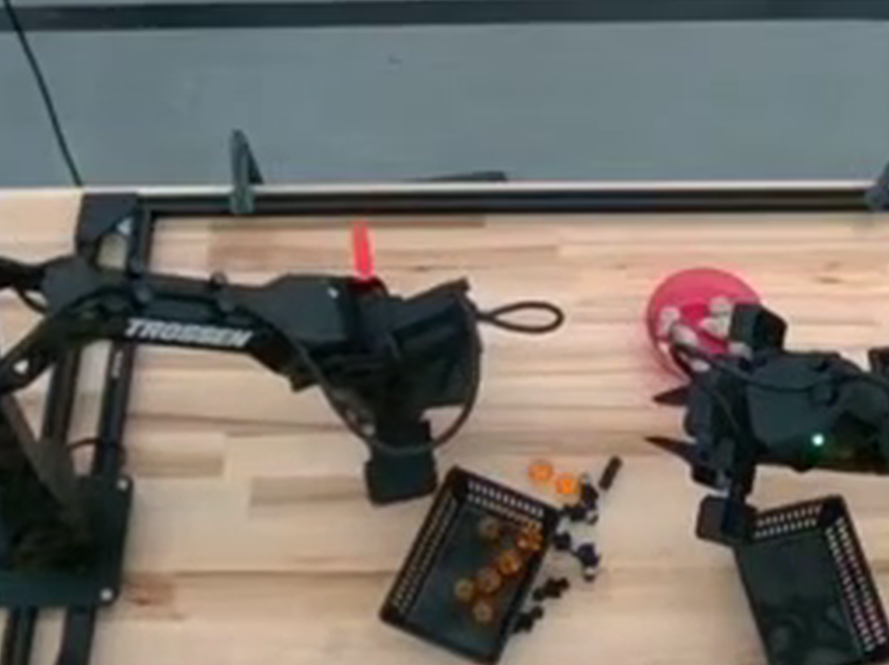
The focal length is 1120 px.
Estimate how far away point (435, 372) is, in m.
0.958
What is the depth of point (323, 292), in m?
0.830
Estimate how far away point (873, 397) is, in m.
0.710
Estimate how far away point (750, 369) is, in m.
0.851
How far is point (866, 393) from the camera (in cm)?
70.1
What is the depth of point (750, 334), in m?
0.834
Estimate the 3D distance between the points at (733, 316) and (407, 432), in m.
0.313
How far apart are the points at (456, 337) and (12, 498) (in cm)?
37.2
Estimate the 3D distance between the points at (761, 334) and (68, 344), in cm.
48.4
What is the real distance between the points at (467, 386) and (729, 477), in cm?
24.6
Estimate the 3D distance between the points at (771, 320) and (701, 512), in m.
0.157
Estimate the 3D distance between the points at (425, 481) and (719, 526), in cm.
27.2
